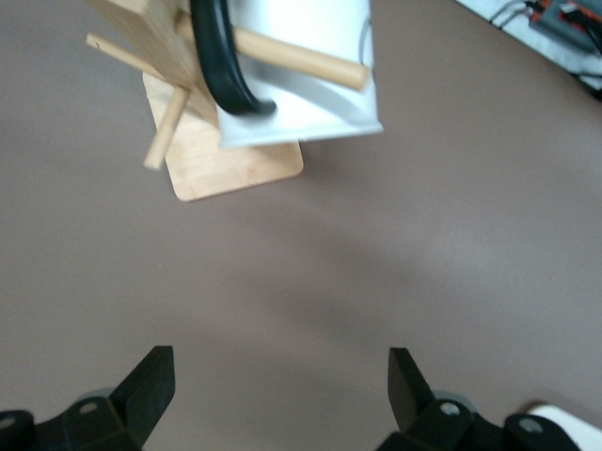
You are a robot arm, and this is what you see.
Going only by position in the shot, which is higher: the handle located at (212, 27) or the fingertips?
the handle located at (212, 27)
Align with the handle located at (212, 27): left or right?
left
